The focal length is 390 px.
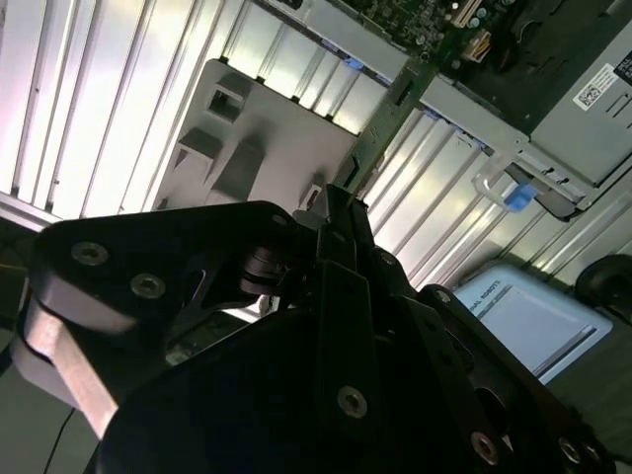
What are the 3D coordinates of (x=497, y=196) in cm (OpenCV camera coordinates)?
(14.1, -3.0, 30.1)

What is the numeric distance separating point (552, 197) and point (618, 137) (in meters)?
0.06

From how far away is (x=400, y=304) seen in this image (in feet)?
0.32

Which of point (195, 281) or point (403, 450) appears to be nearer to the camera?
point (403, 450)

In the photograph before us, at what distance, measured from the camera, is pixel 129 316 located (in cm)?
6.6

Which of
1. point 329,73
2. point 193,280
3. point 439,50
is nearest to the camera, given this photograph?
point 193,280

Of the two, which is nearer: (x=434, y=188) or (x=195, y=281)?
(x=195, y=281)

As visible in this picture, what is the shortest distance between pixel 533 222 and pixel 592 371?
1807 mm

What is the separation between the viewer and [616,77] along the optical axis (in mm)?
232

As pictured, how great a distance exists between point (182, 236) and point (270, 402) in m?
0.04

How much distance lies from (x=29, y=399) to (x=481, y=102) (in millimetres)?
1834

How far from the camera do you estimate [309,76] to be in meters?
0.39

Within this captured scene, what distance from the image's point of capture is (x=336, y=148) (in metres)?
0.42

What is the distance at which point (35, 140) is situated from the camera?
42.7cm

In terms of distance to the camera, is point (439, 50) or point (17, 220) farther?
point (17, 220)

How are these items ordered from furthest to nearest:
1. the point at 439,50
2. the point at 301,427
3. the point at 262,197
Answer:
the point at 262,197 → the point at 439,50 → the point at 301,427

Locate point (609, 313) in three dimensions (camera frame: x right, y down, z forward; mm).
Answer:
(397, 106, 519)

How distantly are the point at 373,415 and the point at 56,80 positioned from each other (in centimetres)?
46.7

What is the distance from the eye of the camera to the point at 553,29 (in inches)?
11.07

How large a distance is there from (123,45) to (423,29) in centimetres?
28.4

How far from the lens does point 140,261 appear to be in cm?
7.7

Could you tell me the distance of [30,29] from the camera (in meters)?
0.37

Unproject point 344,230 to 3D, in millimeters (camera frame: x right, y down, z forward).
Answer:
(10, -1, 126)
